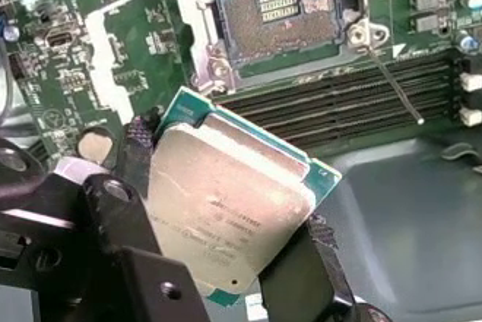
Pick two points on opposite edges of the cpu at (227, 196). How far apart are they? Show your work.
True size ≈ 4.3 cm
Endpoints: (157, 137), (285, 244)
Apparent size = √((285 − 157)² + (244 − 137)²) = 167 px
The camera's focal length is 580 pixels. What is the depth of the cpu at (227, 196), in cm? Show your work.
Depth = focal length × true size ÷ apparent size = 580 × 4.3 ÷ 167 = 14.9 cm
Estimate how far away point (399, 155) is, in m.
0.323
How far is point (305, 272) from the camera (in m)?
0.143
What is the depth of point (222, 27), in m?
0.289
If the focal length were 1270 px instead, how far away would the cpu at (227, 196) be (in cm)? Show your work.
Depth = focal length × true size ÷ apparent size = 1270 × 4.3 ÷ 167 = 32.7 cm
